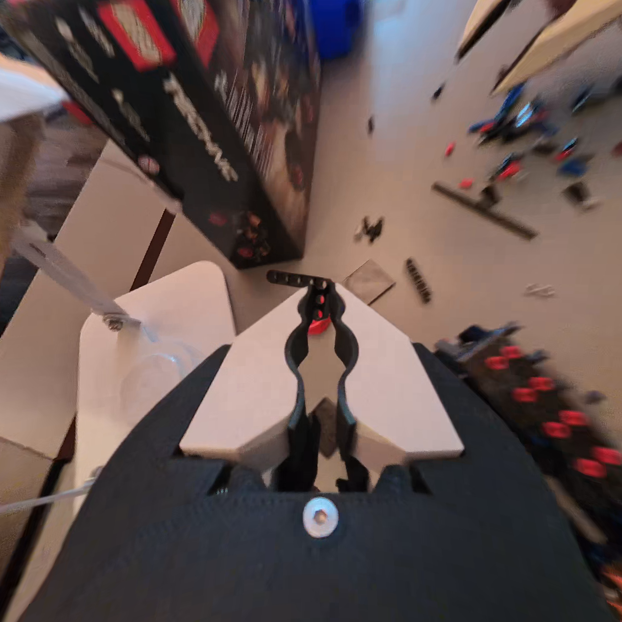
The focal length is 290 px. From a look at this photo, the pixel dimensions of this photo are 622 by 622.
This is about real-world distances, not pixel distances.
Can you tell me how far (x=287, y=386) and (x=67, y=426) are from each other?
1.036 feet

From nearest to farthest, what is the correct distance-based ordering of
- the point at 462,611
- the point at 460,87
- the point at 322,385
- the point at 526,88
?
the point at 462,611, the point at 322,385, the point at 526,88, the point at 460,87

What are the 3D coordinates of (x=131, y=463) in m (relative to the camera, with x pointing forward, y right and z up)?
(0.062, -0.038, -0.032)

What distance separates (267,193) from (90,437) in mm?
264

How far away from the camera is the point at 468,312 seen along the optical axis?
0.216m

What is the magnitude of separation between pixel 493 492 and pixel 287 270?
0.242 meters

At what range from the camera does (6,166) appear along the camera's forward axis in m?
0.141

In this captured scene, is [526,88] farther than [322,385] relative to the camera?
Yes

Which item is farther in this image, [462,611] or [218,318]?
[218,318]

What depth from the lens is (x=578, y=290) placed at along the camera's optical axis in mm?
200

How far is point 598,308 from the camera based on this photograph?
0.631 feet

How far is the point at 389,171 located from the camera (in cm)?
28.2

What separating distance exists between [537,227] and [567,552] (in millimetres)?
250

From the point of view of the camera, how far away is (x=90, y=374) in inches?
11.45

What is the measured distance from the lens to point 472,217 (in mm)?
242

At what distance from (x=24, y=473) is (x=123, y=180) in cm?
34.8

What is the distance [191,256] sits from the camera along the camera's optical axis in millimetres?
315

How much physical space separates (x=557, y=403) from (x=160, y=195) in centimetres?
24.0

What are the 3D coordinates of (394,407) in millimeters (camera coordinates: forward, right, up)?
(72, 22, -25)

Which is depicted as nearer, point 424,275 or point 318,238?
point 424,275

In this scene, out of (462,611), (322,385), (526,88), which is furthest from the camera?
(526,88)

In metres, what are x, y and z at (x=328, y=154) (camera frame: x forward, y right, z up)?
(0.312, 0.020, 0.169)

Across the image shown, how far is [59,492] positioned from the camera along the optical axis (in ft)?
0.854
